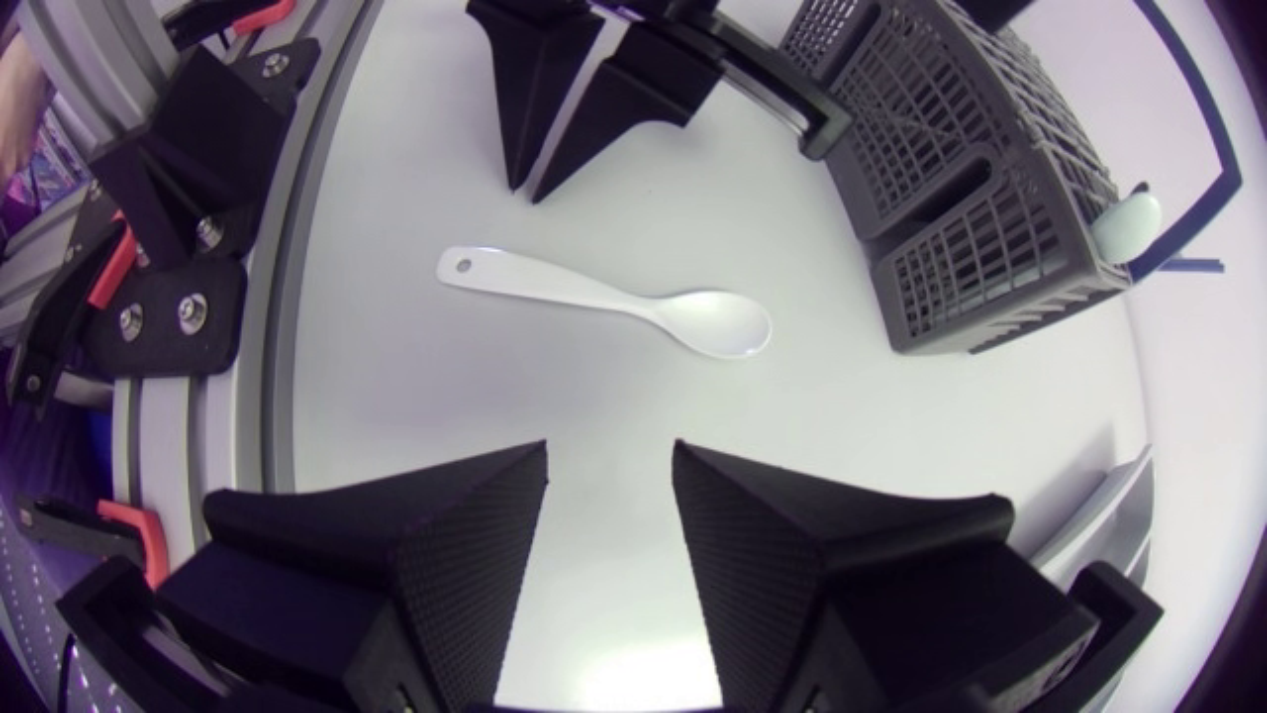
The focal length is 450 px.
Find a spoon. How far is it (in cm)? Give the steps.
Location: (614, 307)
Edge pixels: (435, 271), (770, 333)
Size in the image = √((770 - 435)² + (333 - 271)²) = 341 px
Physical size ≈ 13.9 cm
Depth = focal length × physical size / size in the image = 450 × 13.9 / 341 = 18.3 cm
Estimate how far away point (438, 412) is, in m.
0.152
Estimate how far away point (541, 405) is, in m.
0.159
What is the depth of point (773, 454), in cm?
16.8
